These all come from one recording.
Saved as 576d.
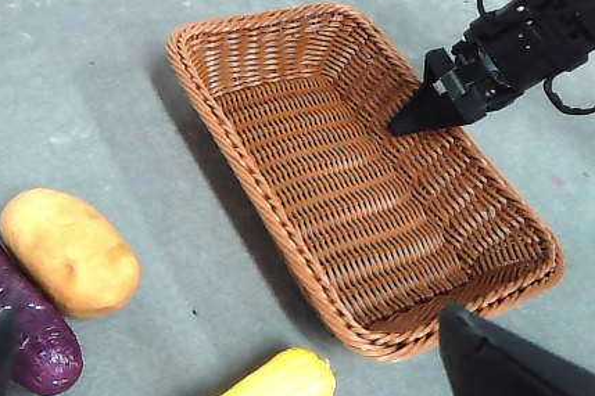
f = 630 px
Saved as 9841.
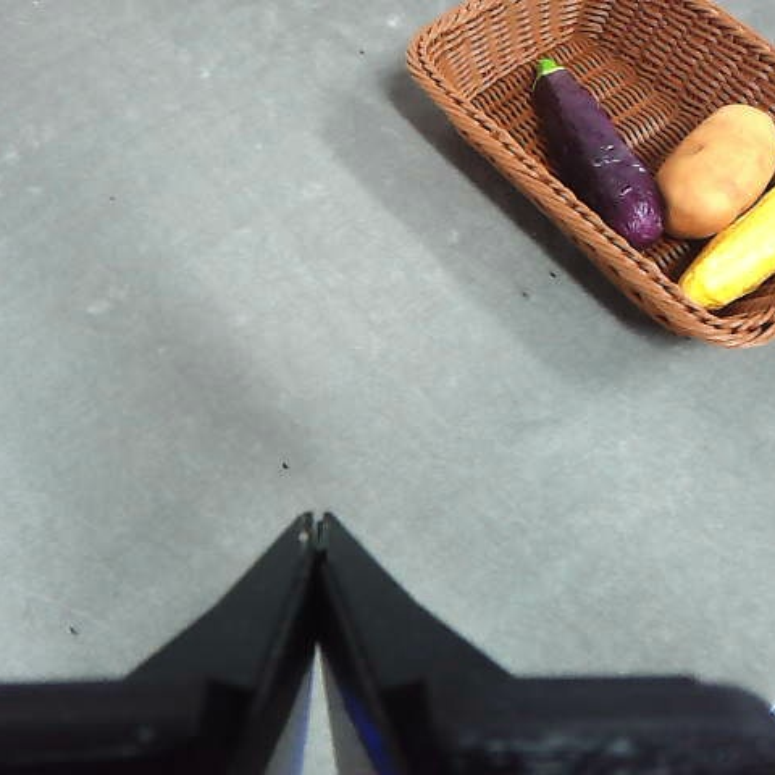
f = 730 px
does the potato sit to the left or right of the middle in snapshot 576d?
left
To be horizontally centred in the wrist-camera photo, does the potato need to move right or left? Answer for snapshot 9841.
left
